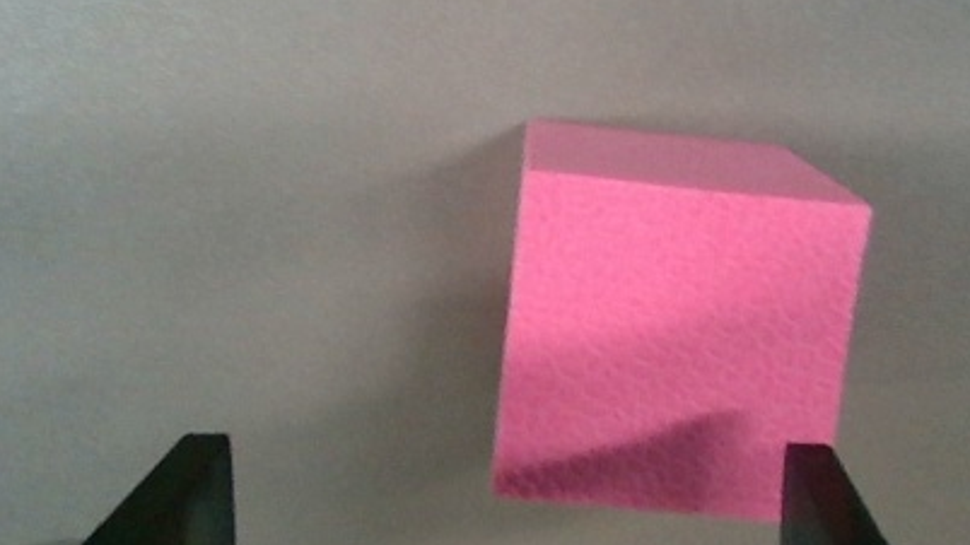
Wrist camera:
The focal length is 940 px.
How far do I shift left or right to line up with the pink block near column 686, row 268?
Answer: Right: 3.0 centimetres.
